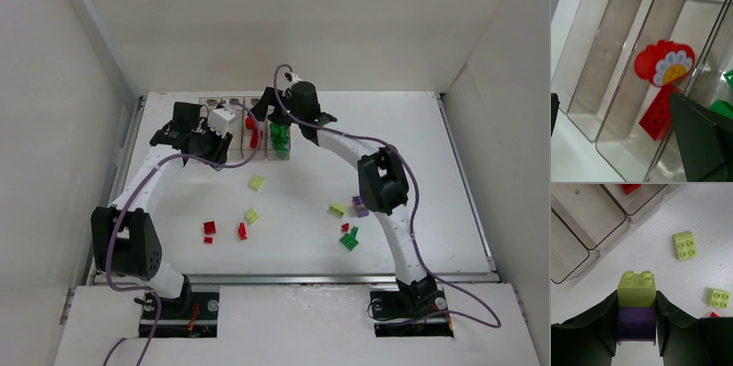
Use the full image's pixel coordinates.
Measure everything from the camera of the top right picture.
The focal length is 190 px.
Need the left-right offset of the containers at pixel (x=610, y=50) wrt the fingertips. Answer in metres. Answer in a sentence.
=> For the fingers to line up with the containers at pixel (x=610, y=50), the hand should shift 0.010 m left.
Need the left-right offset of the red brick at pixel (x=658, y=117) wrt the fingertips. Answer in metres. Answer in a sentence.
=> For the fingers to line up with the red brick at pixel (x=658, y=117), the hand should shift 0.052 m right.
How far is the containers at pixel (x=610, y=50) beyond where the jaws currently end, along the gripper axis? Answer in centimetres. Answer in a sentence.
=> Counting only the direction the gripper points, the containers at pixel (x=610, y=50) is ahead of the jaw tips by 14.5 cm.
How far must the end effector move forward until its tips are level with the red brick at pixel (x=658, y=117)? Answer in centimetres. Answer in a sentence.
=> Looking down the gripper's axis, the fingertips are behind the red brick at pixel (x=658, y=117) by 2.5 cm.
